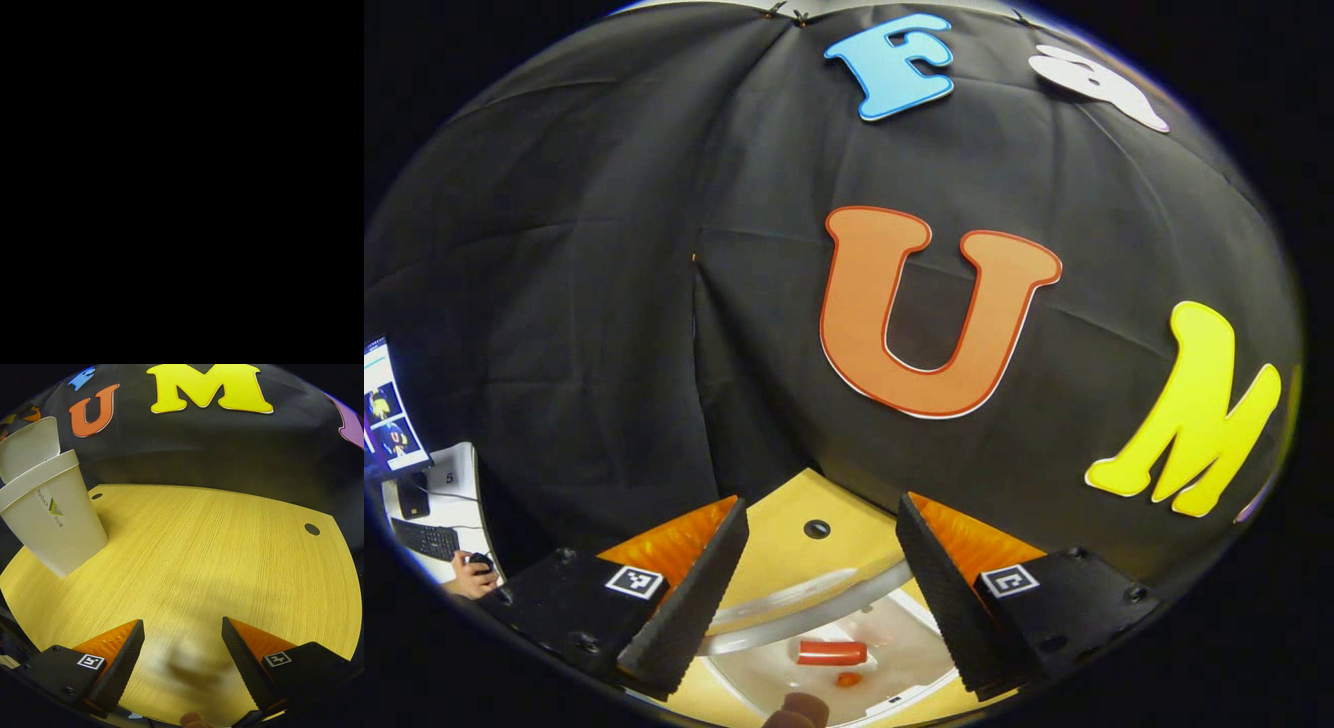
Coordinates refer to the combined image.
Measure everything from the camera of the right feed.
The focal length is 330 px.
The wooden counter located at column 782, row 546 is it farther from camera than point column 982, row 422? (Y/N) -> Y.
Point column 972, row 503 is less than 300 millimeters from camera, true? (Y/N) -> N.
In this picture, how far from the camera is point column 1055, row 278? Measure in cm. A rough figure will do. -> 30
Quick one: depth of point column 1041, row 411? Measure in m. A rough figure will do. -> 0.33
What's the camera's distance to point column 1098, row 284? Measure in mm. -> 270
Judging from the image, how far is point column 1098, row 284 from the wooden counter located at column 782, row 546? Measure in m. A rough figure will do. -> 0.66
